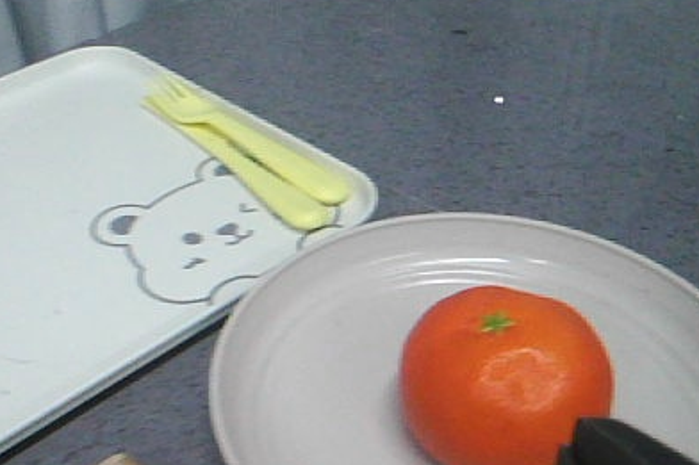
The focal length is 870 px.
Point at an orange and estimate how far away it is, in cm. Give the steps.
Pixel: (501, 364)
Edge pixels: (435, 459), (566, 304)
Apparent size = √((566 - 435)² + (459 - 304)²) = 203 px
Real size ≈ 6.8 cm
Depth = focal length × real size / apparent size = 870 × 6.8 / 203 = 29.1 cm
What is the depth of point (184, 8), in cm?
65.9
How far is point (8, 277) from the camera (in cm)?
41.7
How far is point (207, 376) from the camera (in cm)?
36.0
